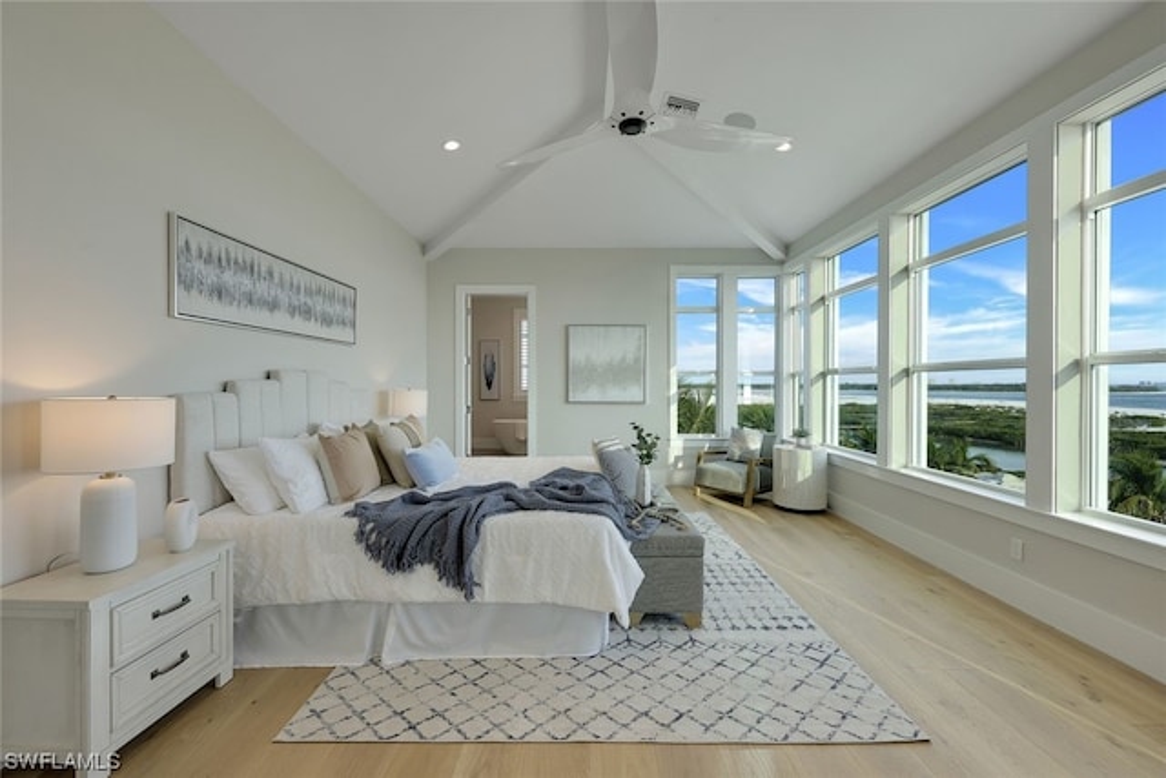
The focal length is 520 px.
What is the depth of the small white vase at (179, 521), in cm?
199.9
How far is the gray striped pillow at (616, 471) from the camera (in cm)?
327.3
